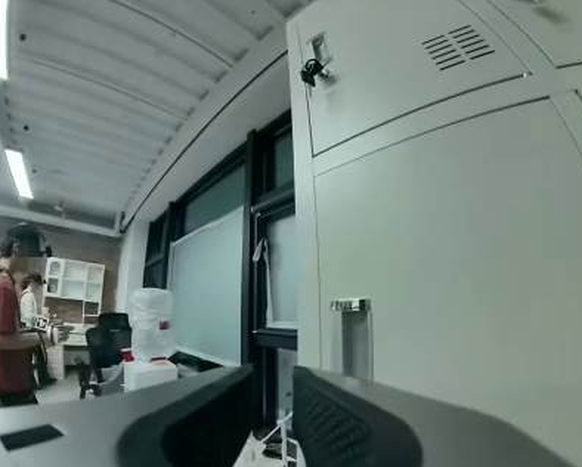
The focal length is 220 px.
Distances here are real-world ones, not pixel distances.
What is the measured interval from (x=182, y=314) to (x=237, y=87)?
216.7 centimetres

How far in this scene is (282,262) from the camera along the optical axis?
1346mm

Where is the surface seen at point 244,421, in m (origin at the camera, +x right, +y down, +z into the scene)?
(-0.021, 0.088, 0.082)

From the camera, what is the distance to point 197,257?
2.113 metres

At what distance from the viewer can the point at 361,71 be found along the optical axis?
26.5cm

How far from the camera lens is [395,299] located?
0.586ft

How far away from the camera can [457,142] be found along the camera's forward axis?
0.567 ft

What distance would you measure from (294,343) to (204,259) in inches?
50.91

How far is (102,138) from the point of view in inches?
73.93

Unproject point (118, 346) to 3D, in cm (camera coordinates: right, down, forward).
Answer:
(-162.0, 103.4, 159.2)

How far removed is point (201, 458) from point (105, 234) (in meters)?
4.754

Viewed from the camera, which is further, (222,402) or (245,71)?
(245,71)

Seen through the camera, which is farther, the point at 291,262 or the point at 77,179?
the point at 77,179

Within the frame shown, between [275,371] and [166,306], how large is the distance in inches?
32.95

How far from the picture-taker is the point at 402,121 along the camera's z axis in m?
0.213

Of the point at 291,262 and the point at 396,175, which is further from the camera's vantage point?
the point at 291,262

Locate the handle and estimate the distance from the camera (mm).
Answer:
[352, 330], 195 mm

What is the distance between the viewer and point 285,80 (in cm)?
137.1
